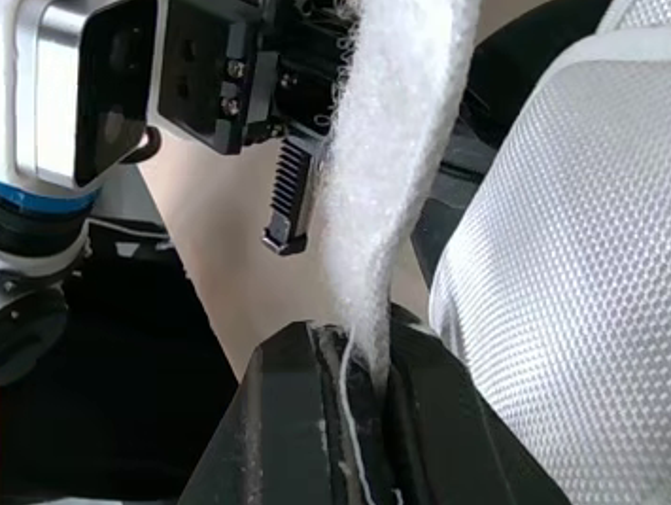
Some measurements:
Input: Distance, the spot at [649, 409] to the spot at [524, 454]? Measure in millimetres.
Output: 56 mm
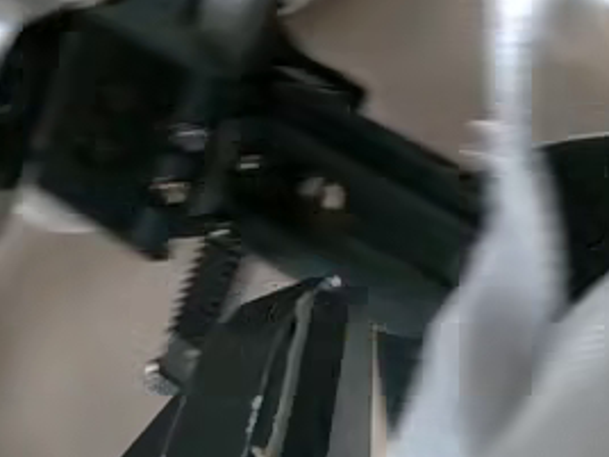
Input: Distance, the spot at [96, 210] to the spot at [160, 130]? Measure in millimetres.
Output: 19 mm
